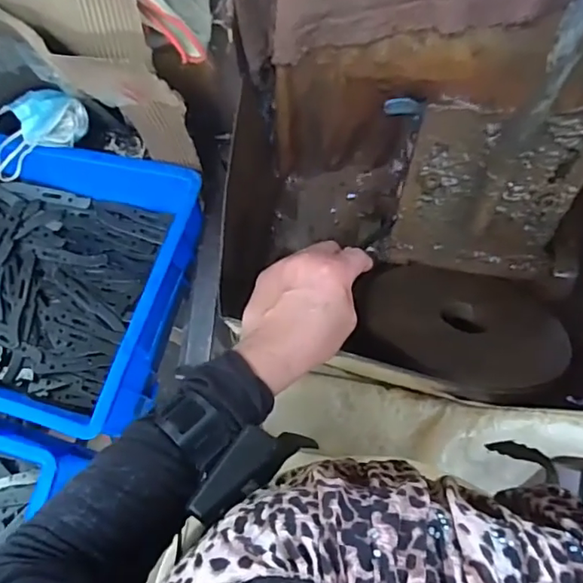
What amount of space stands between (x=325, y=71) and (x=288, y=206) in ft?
0.72

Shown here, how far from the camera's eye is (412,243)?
592 millimetres

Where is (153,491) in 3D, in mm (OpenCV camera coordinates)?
(-86, 125, 310)

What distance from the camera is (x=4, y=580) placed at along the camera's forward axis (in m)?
0.25

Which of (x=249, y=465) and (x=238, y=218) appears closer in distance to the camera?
(x=249, y=465)

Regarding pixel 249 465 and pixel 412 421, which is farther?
pixel 412 421

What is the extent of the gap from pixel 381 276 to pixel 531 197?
0.514 ft

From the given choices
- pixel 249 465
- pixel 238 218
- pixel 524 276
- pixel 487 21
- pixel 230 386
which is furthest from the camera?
pixel 524 276

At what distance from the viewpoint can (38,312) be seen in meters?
0.63

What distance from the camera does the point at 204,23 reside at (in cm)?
44.9

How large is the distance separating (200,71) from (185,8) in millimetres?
95

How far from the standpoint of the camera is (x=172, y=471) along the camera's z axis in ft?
1.05

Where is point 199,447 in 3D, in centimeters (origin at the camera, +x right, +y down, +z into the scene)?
(-6.1, 10.4, 33.7)

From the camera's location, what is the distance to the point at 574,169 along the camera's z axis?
19.81 inches

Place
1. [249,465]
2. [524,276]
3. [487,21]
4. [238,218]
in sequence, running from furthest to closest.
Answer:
[524,276], [238,218], [487,21], [249,465]

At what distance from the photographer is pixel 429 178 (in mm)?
526

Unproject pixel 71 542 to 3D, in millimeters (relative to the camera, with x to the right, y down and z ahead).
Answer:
(-125, 144, 277)

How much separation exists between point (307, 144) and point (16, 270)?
0.39 metres

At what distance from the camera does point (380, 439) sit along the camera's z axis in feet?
1.79

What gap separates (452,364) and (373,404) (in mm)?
96

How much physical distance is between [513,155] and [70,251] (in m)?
0.50

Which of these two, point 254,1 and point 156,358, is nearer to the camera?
point 254,1

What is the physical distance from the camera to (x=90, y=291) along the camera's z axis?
2.096 feet
